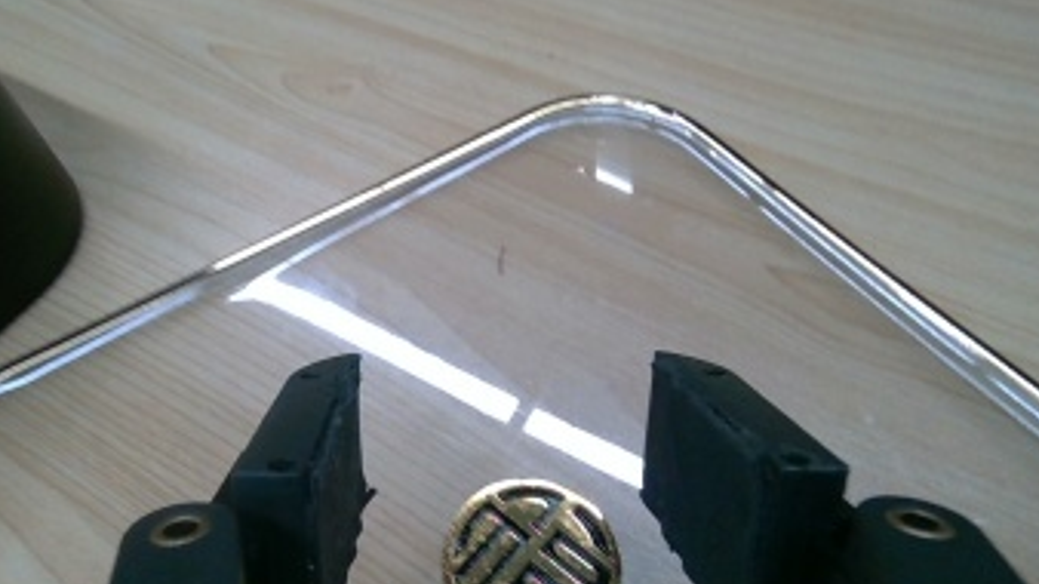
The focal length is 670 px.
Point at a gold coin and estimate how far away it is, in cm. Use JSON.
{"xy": [533, 557], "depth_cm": 12.2}
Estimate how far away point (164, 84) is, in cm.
24.9
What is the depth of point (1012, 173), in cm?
20.1
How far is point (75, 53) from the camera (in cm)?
26.3
